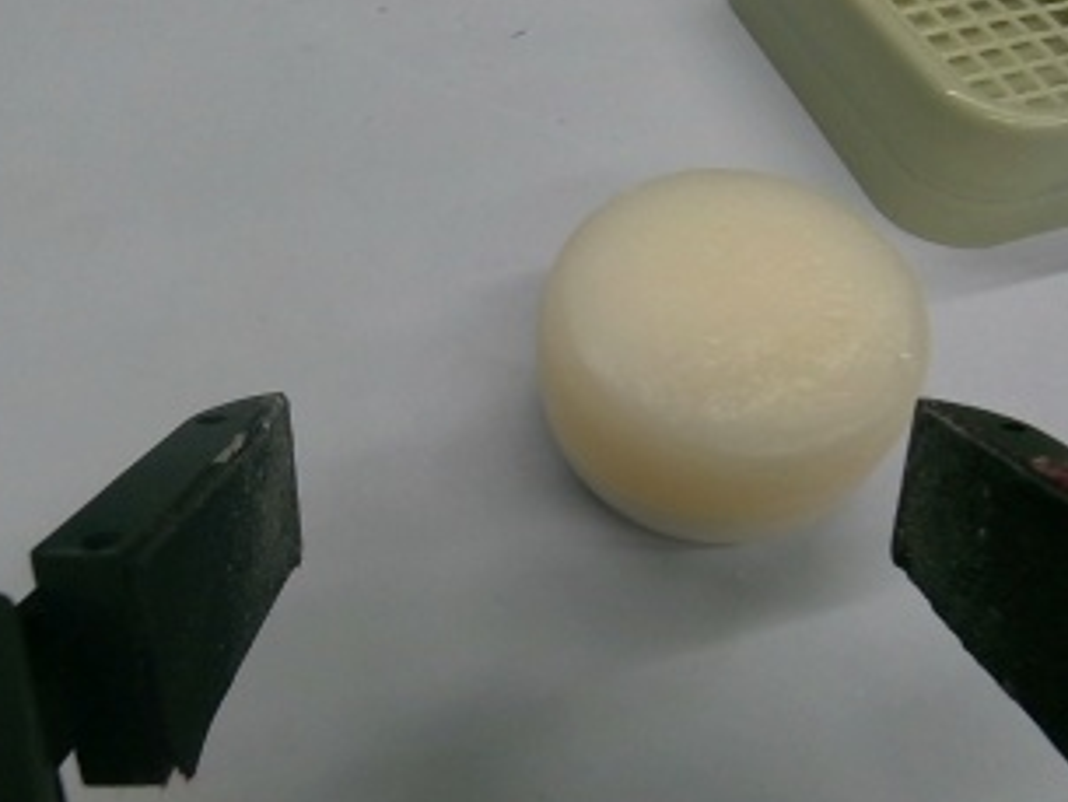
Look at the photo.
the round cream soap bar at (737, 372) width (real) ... 65 mm
